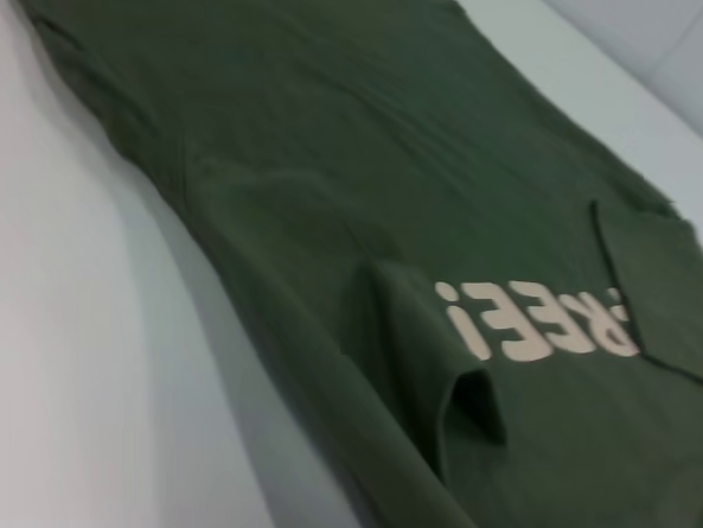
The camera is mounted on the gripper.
> Next: depth of the shirt at pixel (352, 189) minus depth of point (263, 425). Answer in a sentence.
Relative to point (263, 425), the shirt at pixel (352, 189) is further back by 148 mm.
> Work out how far point (287, 99) is from the camera's viewpoint. Answer in a sentence.
The depth at point (287, 99) is 467 mm.
> Where along the depth axis is point (422, 250), counting from the camera? Answer in a sentence.
In camera coordinates, point (422, 250) has a depth of 401 mm.
> how far away is point (255, 67) from the camera in this shot
Answer in a sentence.
Point (255, 67) appears at a camera distance of 481 mm.
> Camera-to-point (666, 293) range? Answer in a sentence.
From the viewpoint of this photo, point (666, 293) is 502 mm away.
> What's the range from the camera to point (638, 305)? Answer in a sentence.
The image puts point (638, 305) at a depth of 468 mm.
